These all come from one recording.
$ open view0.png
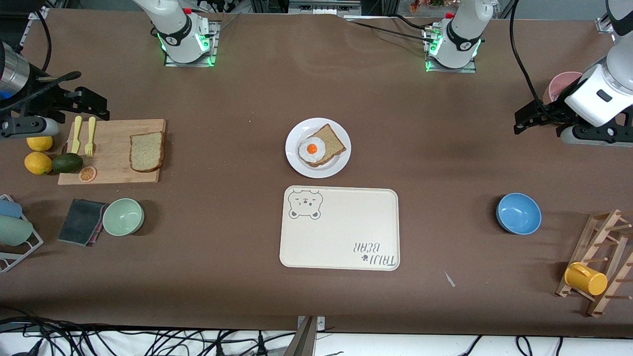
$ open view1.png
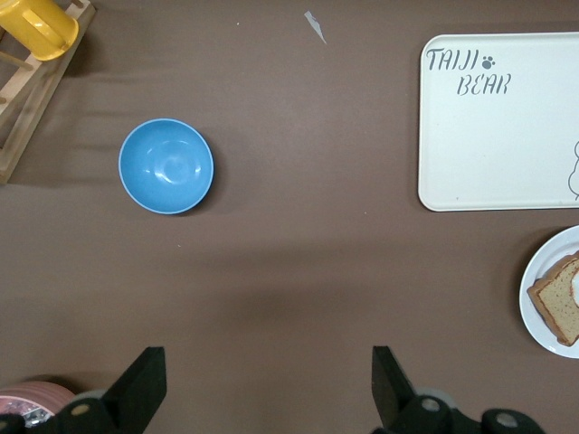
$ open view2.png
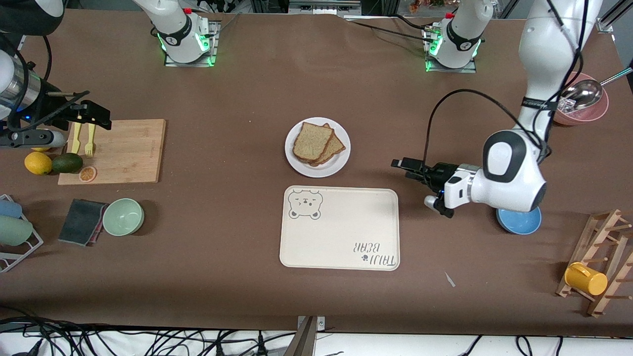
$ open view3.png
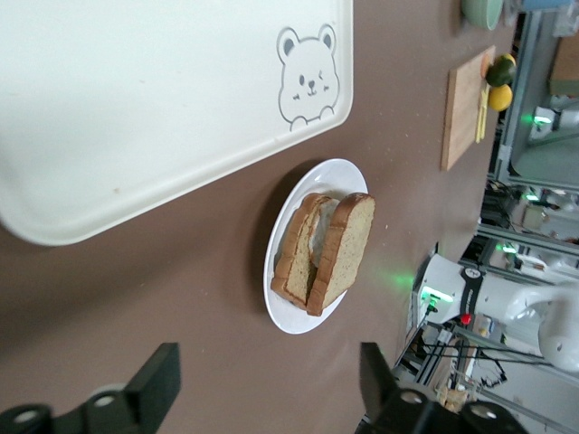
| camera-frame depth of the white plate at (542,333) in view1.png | 0.564 meters. |
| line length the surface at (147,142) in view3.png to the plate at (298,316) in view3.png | 0.286 meters. |
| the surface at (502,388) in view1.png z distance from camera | 0.595 meters. |
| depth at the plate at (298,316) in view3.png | 0.446 meters. |
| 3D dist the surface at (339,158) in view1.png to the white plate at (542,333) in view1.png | 0.435 meters. |
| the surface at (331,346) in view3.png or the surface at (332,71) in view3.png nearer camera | The surface at (332,71) in view3.png. |
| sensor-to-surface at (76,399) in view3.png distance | 0.257 meters. |
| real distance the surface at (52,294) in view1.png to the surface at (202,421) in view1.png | 0.327 meters. |
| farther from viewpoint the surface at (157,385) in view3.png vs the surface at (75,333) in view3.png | The surface at (75,333) in view3.png. |
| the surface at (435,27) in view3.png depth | 0.632 meters. |
